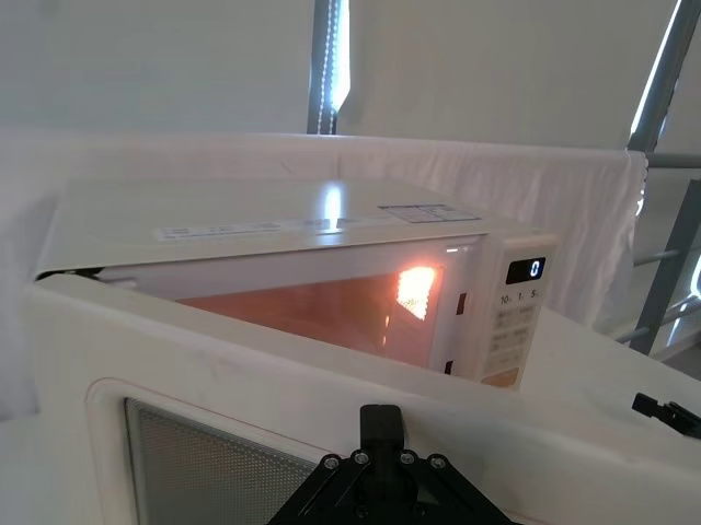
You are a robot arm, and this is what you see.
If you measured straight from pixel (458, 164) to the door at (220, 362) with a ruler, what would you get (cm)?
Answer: Looks like 70.3 centimeters.
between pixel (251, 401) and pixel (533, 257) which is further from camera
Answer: Looks like pixel (533, 257).
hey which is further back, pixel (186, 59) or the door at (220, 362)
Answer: The more distant is pixel (186, 59).
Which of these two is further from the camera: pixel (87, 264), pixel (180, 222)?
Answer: Pixel (180, 222) is farther.
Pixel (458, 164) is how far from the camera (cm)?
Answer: The depth is 80.3 centimeters.
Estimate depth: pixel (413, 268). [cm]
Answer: The depth is 38.3 centimeters.
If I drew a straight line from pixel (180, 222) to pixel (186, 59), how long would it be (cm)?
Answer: My estimate is 49.0 centimeters.
